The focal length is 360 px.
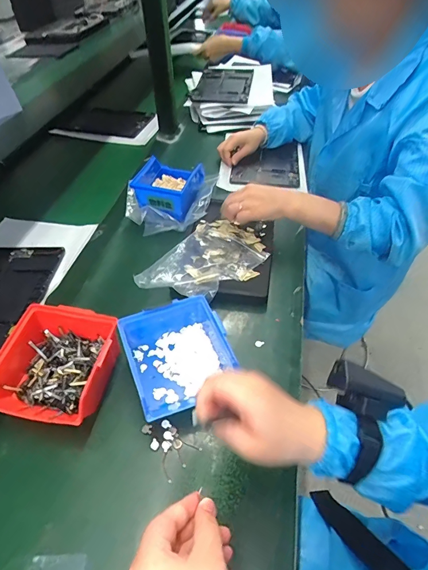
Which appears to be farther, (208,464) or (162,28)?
(162,28)

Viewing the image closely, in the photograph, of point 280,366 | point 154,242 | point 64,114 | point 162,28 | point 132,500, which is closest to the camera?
point 132,500

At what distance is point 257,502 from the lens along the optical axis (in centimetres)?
38.5

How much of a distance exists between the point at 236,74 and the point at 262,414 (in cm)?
102.9

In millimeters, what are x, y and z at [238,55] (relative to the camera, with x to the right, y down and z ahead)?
(87, -817, 1277)

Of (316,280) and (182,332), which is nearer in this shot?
(182,332)

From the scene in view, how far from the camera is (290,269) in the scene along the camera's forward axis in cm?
61.5

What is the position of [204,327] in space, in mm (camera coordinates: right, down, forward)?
(-14, 62, 522)

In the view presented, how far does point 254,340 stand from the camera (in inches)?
20.38

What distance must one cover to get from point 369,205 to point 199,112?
600mm

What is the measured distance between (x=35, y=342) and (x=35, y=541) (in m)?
0.23

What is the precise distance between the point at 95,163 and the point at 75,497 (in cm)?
78.3

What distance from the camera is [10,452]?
416mm

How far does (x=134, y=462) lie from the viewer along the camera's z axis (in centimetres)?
40.8

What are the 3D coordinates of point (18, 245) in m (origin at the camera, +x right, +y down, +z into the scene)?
(-0.358, -0.073, 0.657)

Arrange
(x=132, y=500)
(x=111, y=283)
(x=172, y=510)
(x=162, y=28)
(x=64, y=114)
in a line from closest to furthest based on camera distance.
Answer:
(x=172, y=510)
(x=132, y=500)
(x=111, y=283)
(x=162, y=28)
(x=64, y=114)

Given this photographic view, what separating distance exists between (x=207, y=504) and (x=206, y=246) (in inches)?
16.12

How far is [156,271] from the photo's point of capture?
1.905ft

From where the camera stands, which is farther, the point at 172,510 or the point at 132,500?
the point at 132,500

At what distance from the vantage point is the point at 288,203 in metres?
0.61

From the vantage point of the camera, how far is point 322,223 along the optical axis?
2.002 ft

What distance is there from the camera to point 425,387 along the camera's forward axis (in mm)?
1193

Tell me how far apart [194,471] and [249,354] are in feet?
0.55
